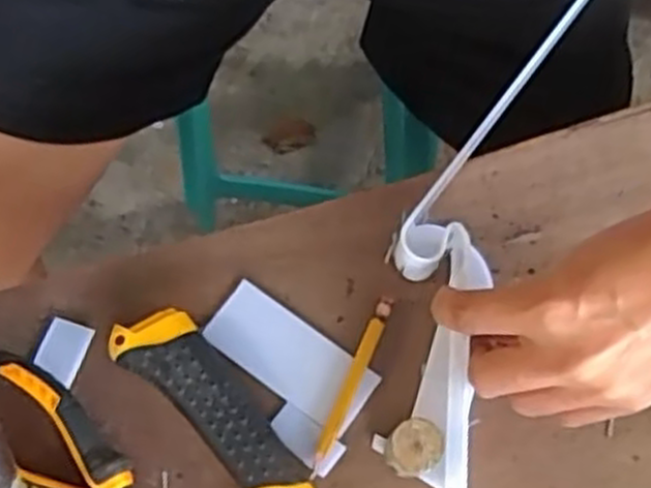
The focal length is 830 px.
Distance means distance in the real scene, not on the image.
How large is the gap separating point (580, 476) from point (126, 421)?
23.6 centimetres

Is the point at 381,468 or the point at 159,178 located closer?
the point at 381,468

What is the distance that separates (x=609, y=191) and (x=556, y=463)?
0.16 m

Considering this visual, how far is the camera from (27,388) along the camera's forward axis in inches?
16.42

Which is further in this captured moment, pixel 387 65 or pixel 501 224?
pixel 387 65

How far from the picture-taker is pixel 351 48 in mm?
1341

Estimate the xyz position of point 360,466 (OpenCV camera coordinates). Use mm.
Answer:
(18, 114, 422)

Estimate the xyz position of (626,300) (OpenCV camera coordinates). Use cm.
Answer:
(12.7, 2.4, 34.4)

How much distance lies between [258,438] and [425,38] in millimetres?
410

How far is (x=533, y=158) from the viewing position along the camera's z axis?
18.74 inches

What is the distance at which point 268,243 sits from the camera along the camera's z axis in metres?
0.46

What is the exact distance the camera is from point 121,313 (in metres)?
0.45

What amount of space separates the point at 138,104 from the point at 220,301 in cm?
19.3

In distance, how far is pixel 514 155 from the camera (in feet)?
1.56

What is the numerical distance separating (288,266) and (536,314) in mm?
154

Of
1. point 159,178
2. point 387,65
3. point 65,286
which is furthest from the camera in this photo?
point 159,178

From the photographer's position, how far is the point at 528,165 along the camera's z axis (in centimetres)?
47.4

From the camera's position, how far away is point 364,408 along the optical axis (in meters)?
0.43

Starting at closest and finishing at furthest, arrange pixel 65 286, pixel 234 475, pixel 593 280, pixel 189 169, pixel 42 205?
1. pixel 593 280
2. pixel 234 475
3. pixel 65 286
4. pixel 42 205
5. pixel 189 169

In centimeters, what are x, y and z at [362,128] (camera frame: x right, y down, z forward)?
(5.9, -18.2, 131.2)

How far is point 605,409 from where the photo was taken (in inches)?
14.87

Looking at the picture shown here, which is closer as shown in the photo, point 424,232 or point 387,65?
point 424,232

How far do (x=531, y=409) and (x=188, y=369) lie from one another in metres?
0.17
